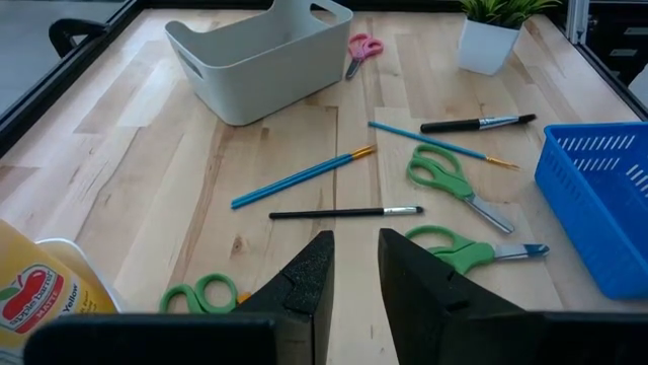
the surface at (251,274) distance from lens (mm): 266
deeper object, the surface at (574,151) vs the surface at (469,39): surface at (469,39)
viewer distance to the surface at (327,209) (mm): 307
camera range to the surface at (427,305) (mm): 66
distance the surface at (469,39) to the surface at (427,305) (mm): 459
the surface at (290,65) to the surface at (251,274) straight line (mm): 228
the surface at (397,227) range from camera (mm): 294
